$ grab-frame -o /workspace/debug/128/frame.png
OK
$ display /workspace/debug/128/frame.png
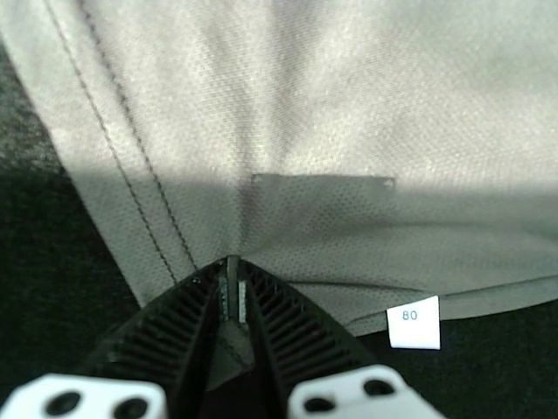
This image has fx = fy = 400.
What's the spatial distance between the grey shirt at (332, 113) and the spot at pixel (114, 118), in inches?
2.6
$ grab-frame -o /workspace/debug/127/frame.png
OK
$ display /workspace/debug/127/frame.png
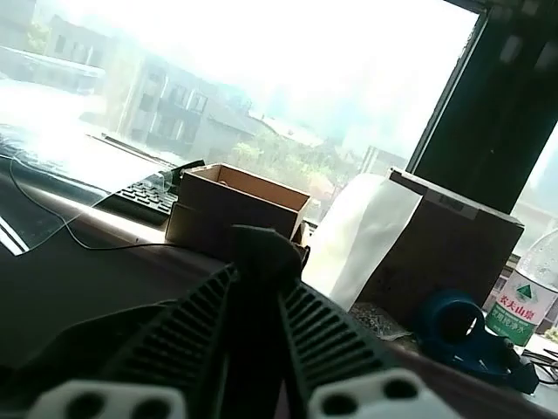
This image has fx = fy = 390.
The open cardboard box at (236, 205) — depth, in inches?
21.6
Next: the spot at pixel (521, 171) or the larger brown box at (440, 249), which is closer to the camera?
larger brown box at (440, 249)
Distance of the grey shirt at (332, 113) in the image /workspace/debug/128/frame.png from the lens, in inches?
4.9
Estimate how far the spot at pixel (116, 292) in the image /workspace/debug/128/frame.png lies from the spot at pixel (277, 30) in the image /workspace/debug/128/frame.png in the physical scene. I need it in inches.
3.9
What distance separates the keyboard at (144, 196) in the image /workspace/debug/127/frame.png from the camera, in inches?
24.9
